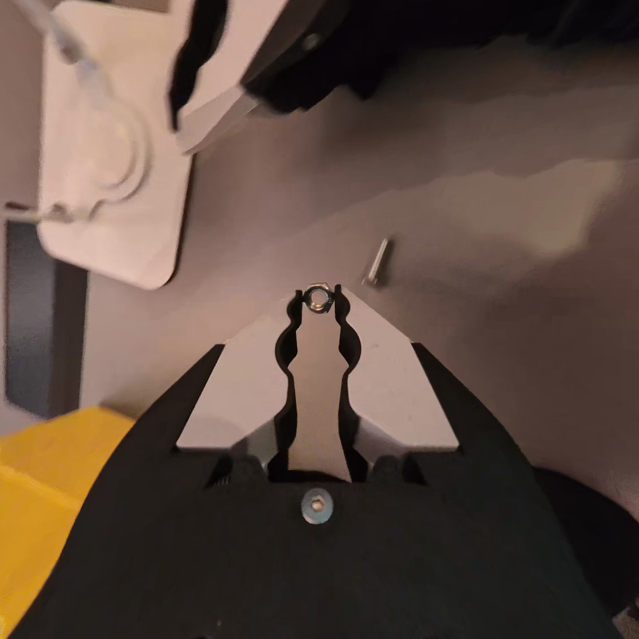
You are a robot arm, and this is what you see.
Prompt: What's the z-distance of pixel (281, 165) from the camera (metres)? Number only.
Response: 0.225

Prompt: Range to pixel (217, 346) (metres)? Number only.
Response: 0.094

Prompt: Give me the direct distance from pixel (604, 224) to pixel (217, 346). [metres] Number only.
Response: 0.259

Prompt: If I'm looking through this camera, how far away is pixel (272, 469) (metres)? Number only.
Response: 0.272

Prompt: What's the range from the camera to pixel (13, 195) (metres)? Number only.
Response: 0.292

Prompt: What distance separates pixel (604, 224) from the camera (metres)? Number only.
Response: 0.184

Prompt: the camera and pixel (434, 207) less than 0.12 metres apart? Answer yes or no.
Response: no

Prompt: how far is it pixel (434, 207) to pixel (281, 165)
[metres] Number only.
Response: 0.129

